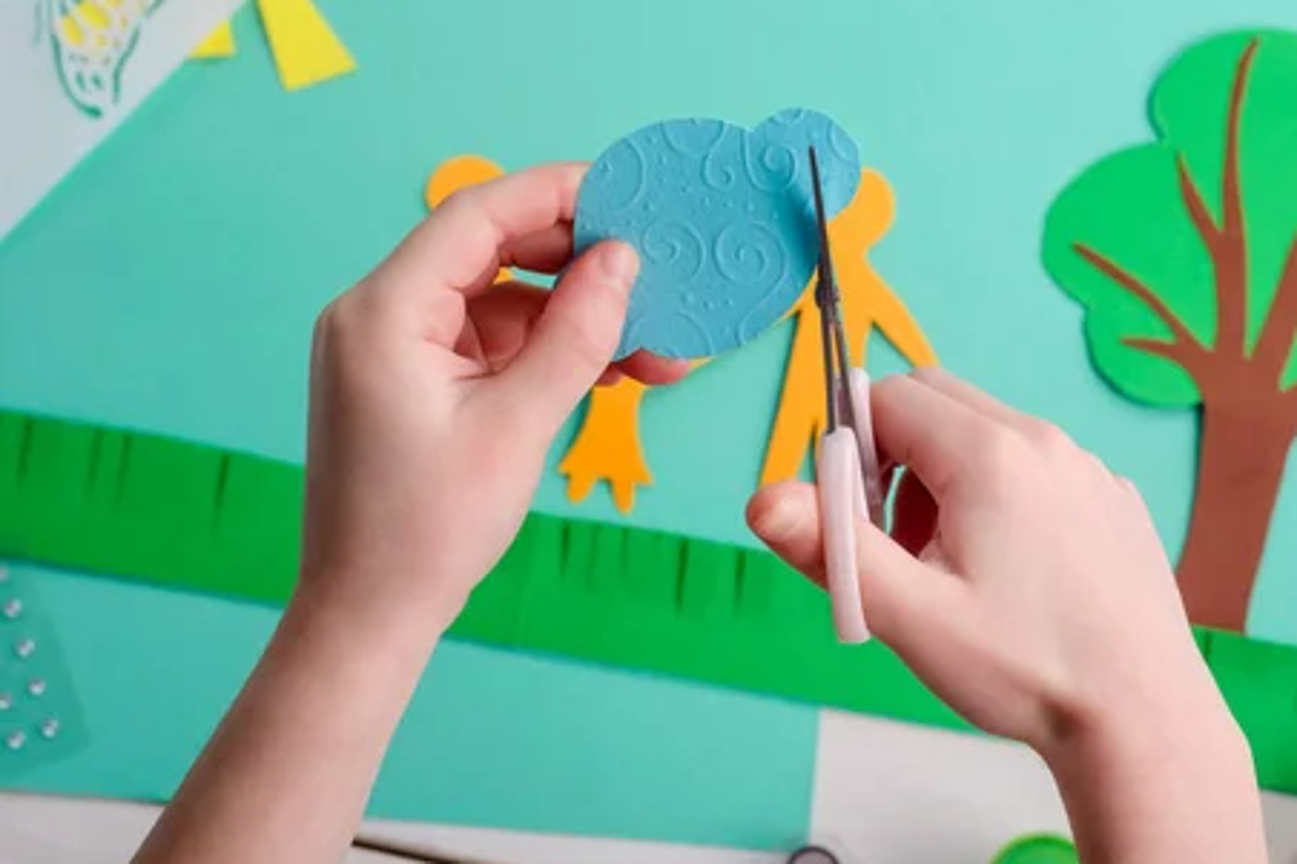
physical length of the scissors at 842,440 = 119mm
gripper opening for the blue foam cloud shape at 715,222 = 86mm
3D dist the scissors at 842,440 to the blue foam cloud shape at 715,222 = 95mm
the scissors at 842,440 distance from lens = 512mm
